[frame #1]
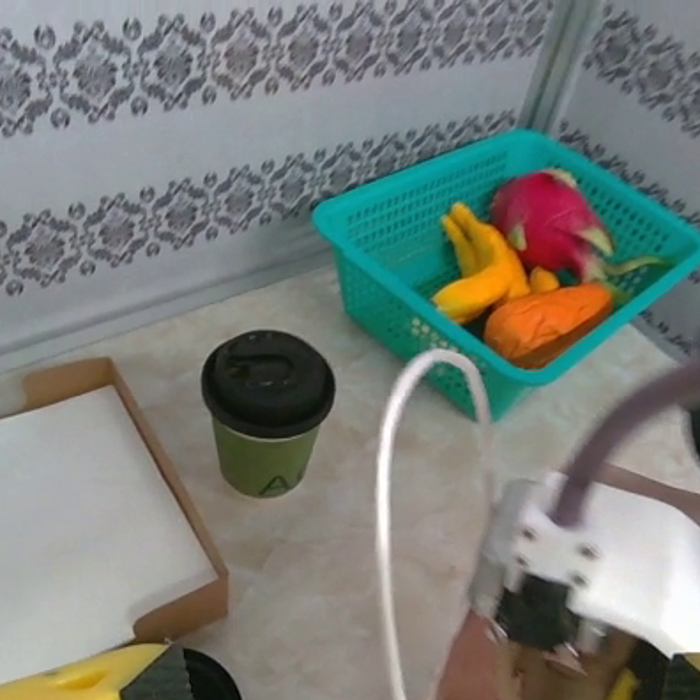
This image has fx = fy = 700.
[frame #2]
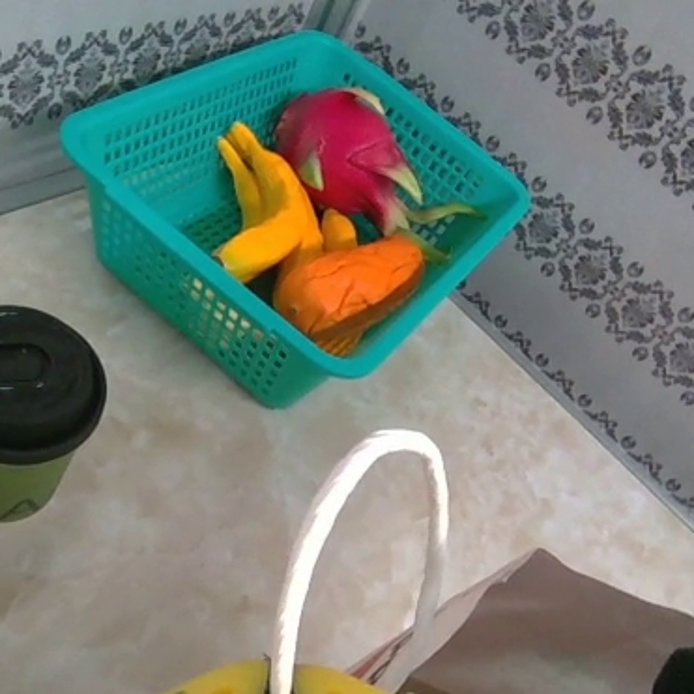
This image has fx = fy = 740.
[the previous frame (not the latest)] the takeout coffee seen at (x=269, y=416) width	7.4 centimetres.
